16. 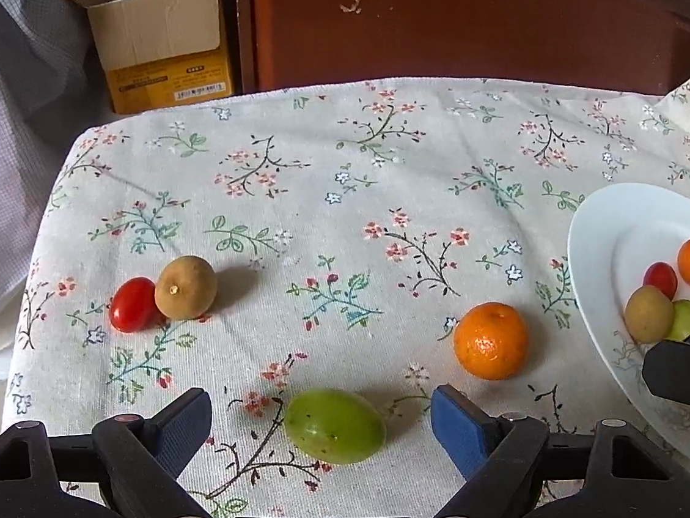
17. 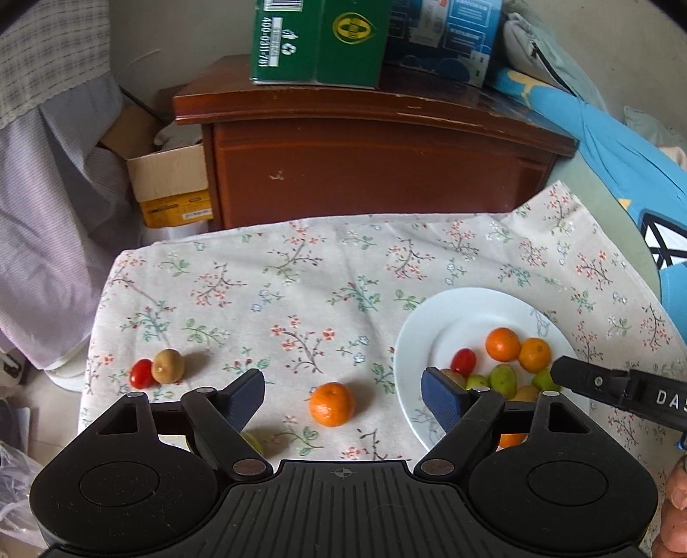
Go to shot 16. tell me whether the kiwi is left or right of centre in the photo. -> left
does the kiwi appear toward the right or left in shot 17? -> left
